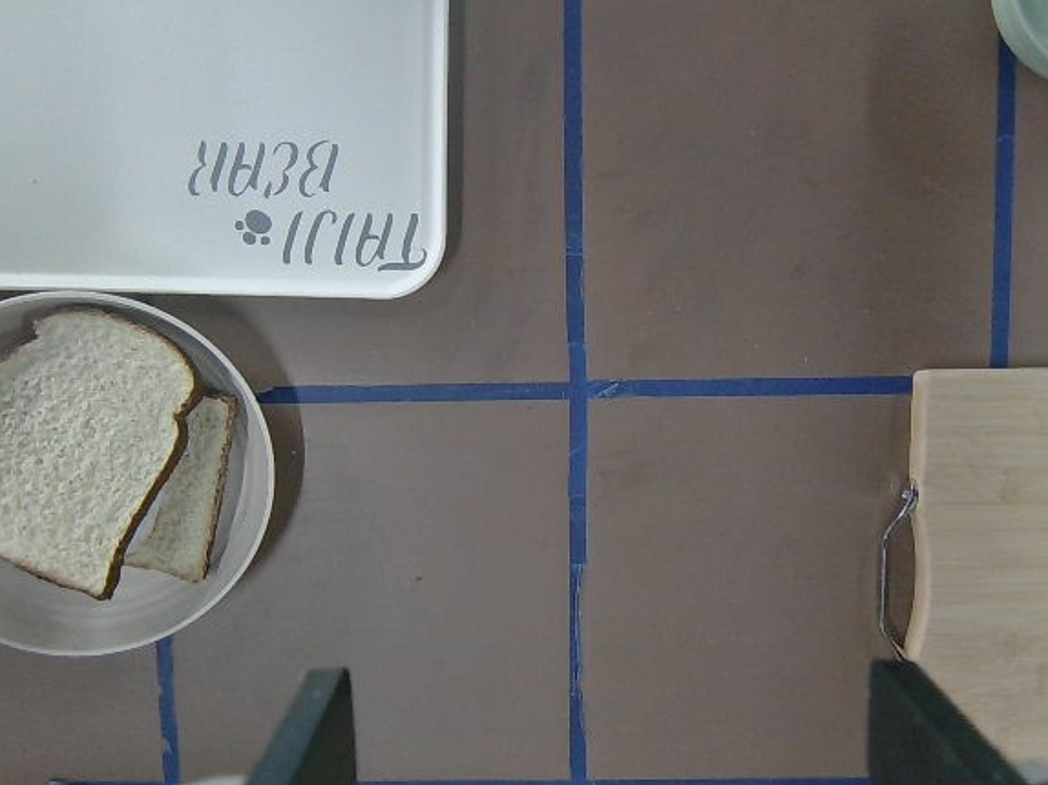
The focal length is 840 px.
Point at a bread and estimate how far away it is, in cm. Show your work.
Location: (70, 440)
Edge pixels: (8, 559), (125, 320)
Apparent span = √((125 - 8)² + (559 - 320)²) = 266 px
True span ≈ 14.2 cm
Depth = focal length · true span / apparent span = 840 · 14.2 / 266 = 44.8 cm
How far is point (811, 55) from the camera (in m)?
0.46
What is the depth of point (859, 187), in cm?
46.8
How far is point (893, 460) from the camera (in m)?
0.48
